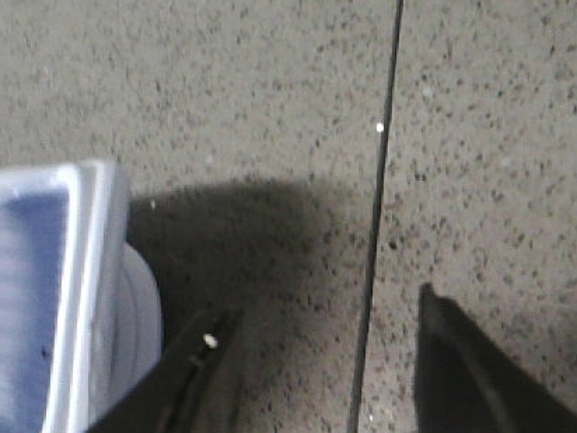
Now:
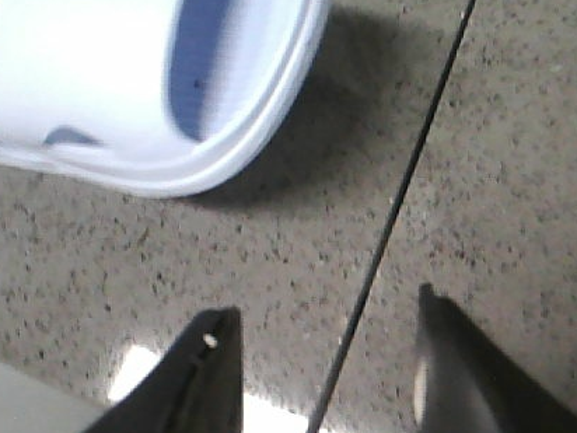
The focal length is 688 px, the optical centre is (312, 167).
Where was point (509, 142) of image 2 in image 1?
[472, 280]
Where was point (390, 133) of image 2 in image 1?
[329, 305]
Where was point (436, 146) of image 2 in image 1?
[385, 309]
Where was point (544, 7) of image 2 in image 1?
[472, 87]
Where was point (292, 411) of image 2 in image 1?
out of view
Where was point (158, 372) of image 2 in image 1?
on the gripper
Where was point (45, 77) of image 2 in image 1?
out of view
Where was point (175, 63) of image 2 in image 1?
out of view
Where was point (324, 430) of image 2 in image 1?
out of view
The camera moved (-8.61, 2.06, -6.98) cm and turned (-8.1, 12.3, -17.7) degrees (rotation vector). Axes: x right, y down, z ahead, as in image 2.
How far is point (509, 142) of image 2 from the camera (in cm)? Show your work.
Match in image 1: (472, 280)
Lens distortion: small
With the camera's turn undone = (472, 280) rotated by (8.1, -12.3, 17.7) degrees = (297, 201)
Shift in x = 297 - 509 = -212 px
Pixels from centre = 297 - 312 = -15 px
Depth = (focal length * move right - pixels from centre * move ahead) / shift = (688 * (-8.61) - (-15) * (-6.98)) / (-212) = (-5923.68 - 104.7) / (-212) = -6028.38 / (-212) = 28.4 cm
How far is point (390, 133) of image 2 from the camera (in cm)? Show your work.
Match in image 1: (329, 305)
Lens distortion: small
With the camera's turn undone = (329, 305) rotated by (8.1, -12.3, 17.7) degrees = (154, 185)
Shift in x = 154 - 390 = -236 px
Pixels from centre = 154 - 312 = -158 px
Depth = (focal length * move right - pixels from centre * move ahead) / shift = (688 * (-8.61) - (-158) * (-6.98)) / (-236) = (-5923.68 - 1102.84) / (-236) = -7026.52 / (-236) = 29.8 cm
